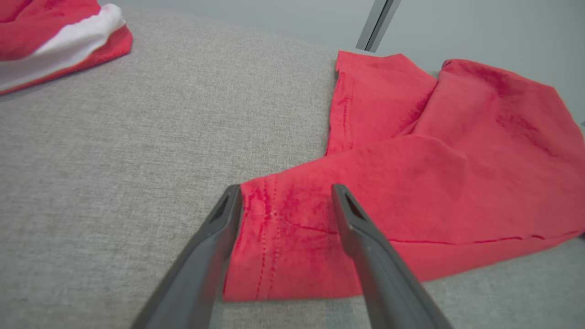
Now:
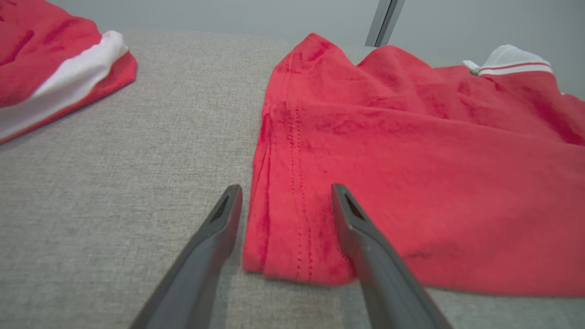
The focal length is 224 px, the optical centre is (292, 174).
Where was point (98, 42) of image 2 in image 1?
[96, 13]
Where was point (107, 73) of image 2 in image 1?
[104, 42]
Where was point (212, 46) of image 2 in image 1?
[206, 30]
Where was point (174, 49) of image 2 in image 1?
[169, 29]
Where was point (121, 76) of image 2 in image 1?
[117, 48]
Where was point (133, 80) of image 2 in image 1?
[128, 52]
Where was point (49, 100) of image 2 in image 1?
[47, 61]
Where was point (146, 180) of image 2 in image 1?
[135, 138]
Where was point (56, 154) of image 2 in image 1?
[52, 109]
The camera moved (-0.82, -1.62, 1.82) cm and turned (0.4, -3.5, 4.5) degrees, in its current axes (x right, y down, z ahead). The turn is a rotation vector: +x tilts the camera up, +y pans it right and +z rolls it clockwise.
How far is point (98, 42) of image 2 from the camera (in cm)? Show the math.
Match in image 1: (96, 13)
Lens distortion: too large to triangulate
Estimated depth ≈ 17.1 cm
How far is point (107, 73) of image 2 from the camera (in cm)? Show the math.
Match in image 1: (104, 42)
Lens distortion: too large to triangulate
Estimated depth ≈ 15.2 cm
